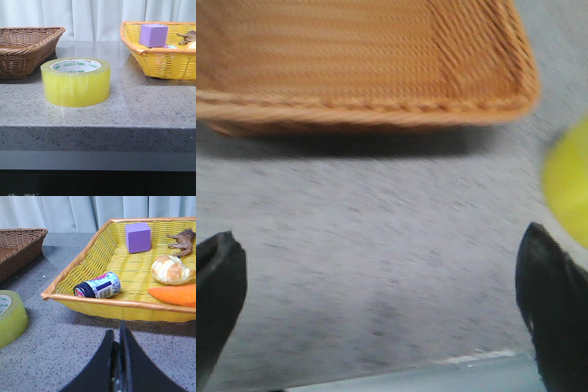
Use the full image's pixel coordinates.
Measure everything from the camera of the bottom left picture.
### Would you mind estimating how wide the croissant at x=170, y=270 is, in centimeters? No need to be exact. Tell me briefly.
Around 8cm across.

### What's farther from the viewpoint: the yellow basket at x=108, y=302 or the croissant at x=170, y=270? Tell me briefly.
The croissant is more distant.

